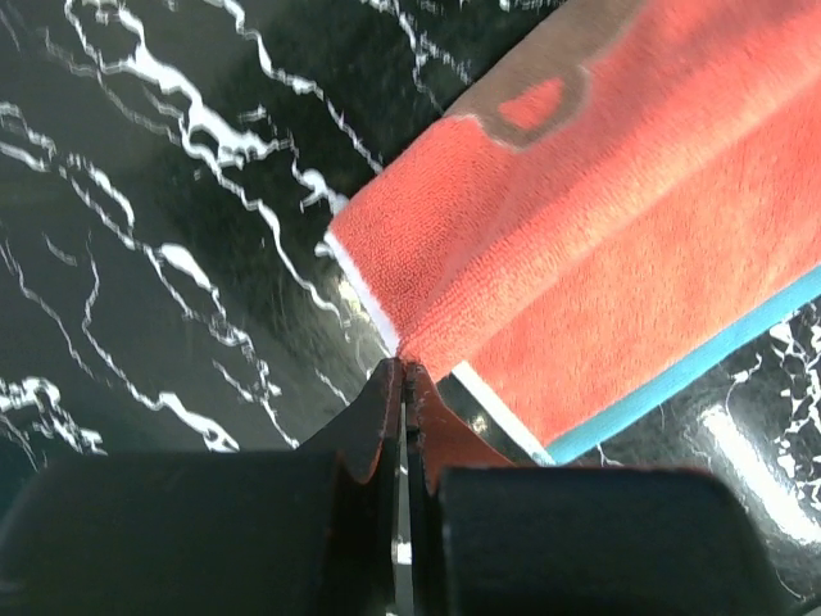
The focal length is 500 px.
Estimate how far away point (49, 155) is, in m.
0.209
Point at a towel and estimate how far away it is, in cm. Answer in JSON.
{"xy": [608, 202], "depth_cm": 14.2}
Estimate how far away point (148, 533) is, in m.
0.030
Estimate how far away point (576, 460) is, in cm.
25.3
